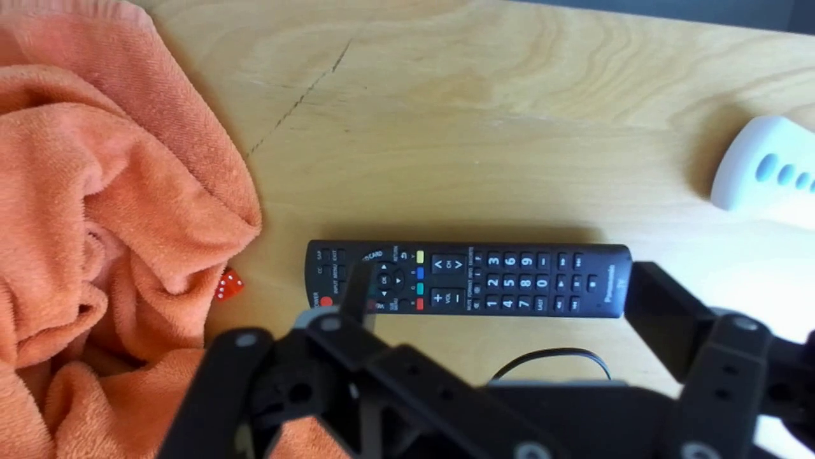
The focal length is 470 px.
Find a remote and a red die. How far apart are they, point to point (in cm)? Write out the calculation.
Remote: pixel (471, 279), depth ≈ 30.4 cm
Red die: pixel (230, 284), depth ≈ 33.0 cm
Gap across the image ≈ 16.7 cm
Depth gap = 33.0 - 30.4 = 2.6 cm
Straight-line distance = √(gap across the image² + depth gap²) = √(16.7² + 2.6²) = 16.9 cm
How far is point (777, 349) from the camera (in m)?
0.112
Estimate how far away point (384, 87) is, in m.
0.303
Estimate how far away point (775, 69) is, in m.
0.289
